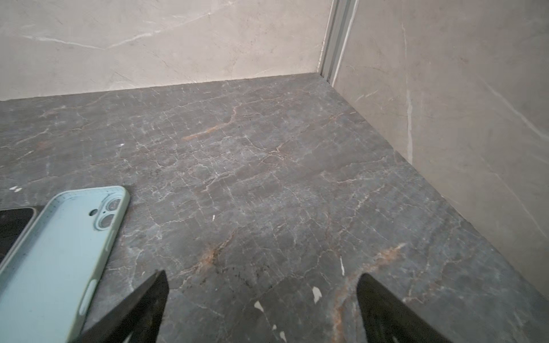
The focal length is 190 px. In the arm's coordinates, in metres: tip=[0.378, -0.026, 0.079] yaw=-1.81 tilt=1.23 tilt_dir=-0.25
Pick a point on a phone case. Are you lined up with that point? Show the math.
Phone case: pixel (52, 269)
Where the gripper would land, going straight down: (257, 312)
Gap right in the picture ≈ -0.171 m
Gap up in the picture ≈ 0.028 m
Picture right, in the arm's axes = (cos(yaw), sin(yaw)) = (cos(-1.81), sin(-1.81)) = (-0.237, -0.972)
Picture up, in the arm's axes = (-sin(yaw), cos(yaw)) = (0.972, -0.237)
Move = gap right × picture right + gap up × picture up = -0.171 × (-0.237, -0.972) + 0.028 × (0.972, -0.237) = (0.068, 0.160) m
Goal = tip + move = (0.378, -0.026) + (0.068, 0.160) = (0.446, 0.134) m
Length of the move = √(0.068² + 0.160²) = 0.174 m
Lined up (within 0.02 m)? 0.174 ≥ 0.02, so no
